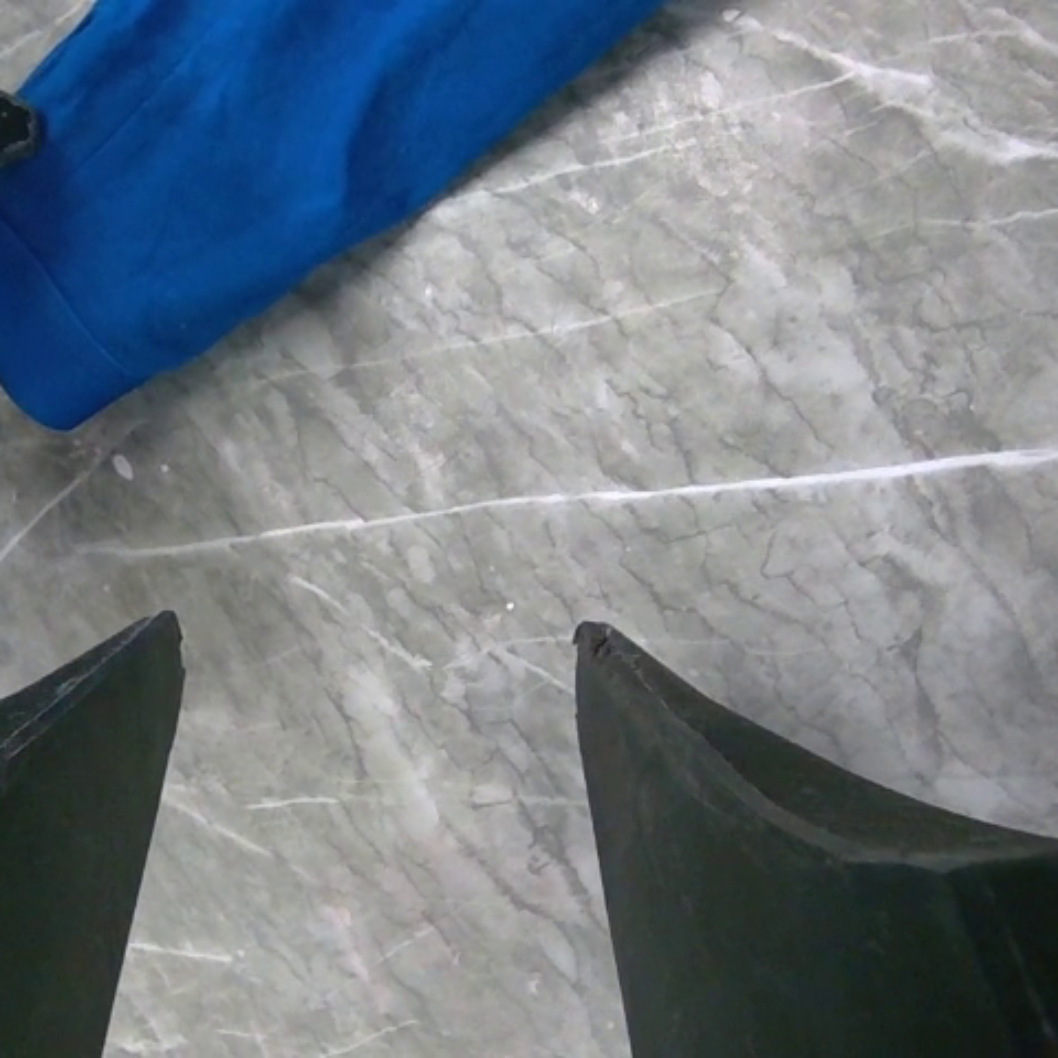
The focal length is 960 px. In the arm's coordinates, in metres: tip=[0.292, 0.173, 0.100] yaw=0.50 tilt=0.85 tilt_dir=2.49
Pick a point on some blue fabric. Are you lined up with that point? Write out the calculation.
Blue fabric: pixel (263, 122)
Spot straight below the gripper: (545, 563)
Gap right in the picture ≈ -0.063 m
Gap up in the picture ≈ 0.104 m
Picture right, in the arm's axes = (cos(yaw), sin(yaw)) = (cos(0.50), sin(0.50)) = (0.878, 0.479)
Picture up, in the arm's axes = (-sin(yaw), cos(yaw)) = (-0.479, 0.878)
Move = gap right × picture right + gap up × picture up = -0.063 × (0.878, 0.479) + 0.104 × (-0.479, 0.878) = (-0.105, 0.061) m
Target = tip + move = (0.292, 0.173) + (-0.105, 0.061) = (0.187, 0.234) m
Distance to move = √((-0.105)² + 0.061²) = 0.121 m
Lined up (within 0.02 m)? 0.121 ≥ 0.02, so no
